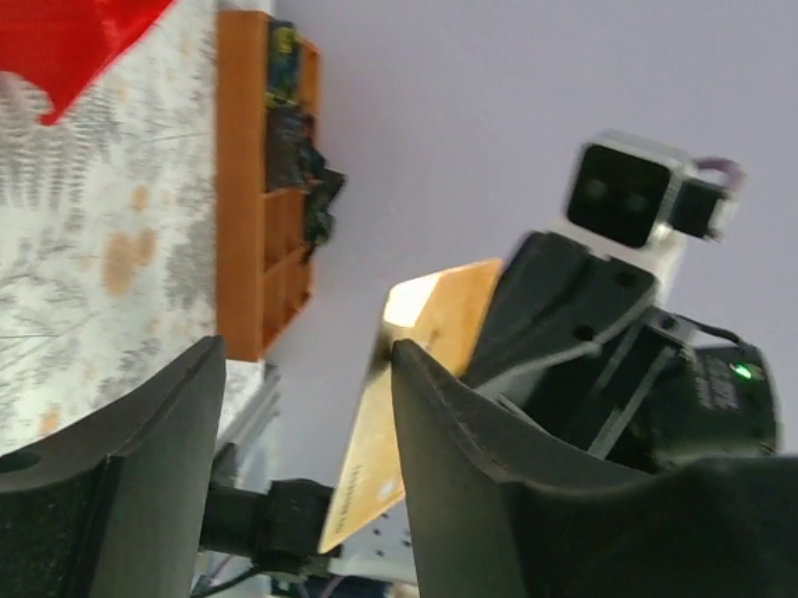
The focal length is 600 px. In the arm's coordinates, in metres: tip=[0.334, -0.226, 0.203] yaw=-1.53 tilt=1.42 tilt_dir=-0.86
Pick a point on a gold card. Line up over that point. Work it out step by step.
Gold card: pixel (434, 313)
Going straight down, the gripper lands: left of the image
Offset right in the image ~ 0.014 m
Offset up in the image ~ 0.006 m
Image right, in the arm's axes = (cos(yaw), sin(yaw)) = (cos(-1.53), sin(-1.53)) = (0.041, -0.999)
Image up, in the arm's axes = (-sin(yaw), cos(yaw)) = (0.999, 0.041)
Move = offset right * image right + offset up * image up = 0.014 * (0.041, -0.999) + 0.006 * (0.999, 0.041) = (0.007, -0.014) m
New position = tip + move = (0.334, -0.226) + (0.007, -0.014) = (0.341, -0.240) m
Length of the move = sqrt(0.007**2 + (-0.014)**2) = 0.016 m
Lined up before moving (within 0.02 m)? 0.016 < 0.02, so yes
